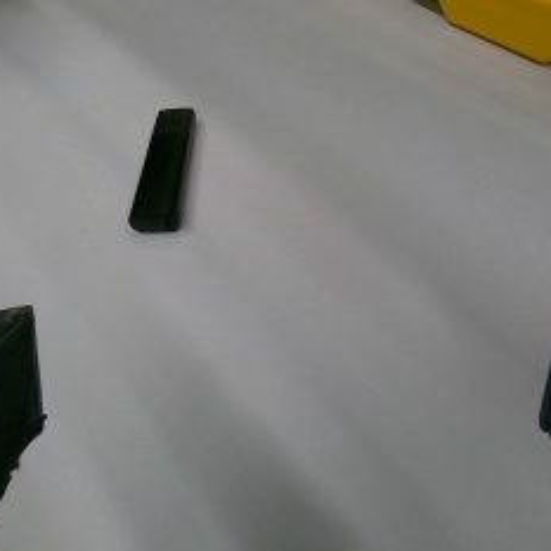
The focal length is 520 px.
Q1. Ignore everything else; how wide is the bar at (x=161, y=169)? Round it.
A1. 0.02 m

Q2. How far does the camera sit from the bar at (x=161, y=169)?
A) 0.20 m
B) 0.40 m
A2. A

